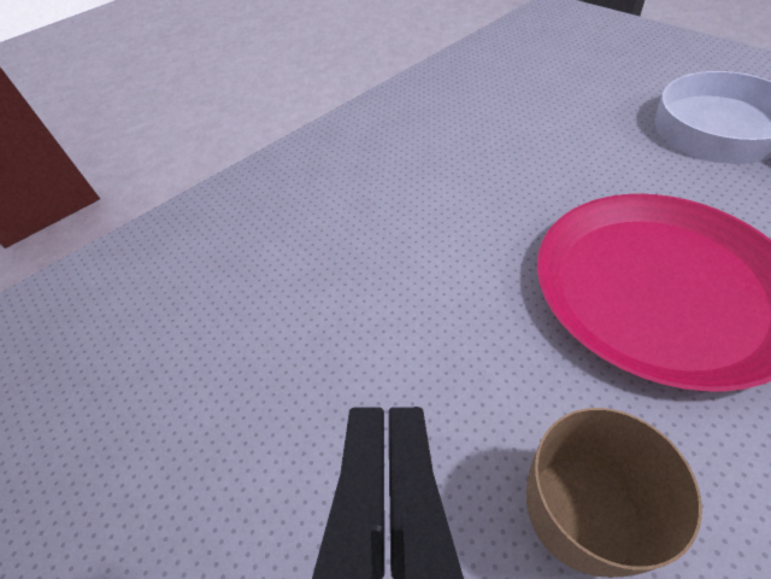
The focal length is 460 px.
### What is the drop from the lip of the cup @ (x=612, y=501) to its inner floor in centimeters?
around 7.1 cm

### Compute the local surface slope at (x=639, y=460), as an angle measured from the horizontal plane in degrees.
around 86°

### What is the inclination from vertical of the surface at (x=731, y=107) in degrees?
around 90°

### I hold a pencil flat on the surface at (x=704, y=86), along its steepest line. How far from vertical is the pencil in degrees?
around 5°

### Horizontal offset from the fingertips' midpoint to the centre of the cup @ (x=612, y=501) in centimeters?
around 10.8 cm

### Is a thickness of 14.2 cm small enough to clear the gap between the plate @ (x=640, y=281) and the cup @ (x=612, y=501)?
nope

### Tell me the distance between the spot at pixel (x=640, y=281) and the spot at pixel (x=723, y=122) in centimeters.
around 27.9 cm

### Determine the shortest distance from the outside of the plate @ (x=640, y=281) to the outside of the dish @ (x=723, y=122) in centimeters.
around 9.6 cm

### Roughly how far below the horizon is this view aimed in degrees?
around 52°

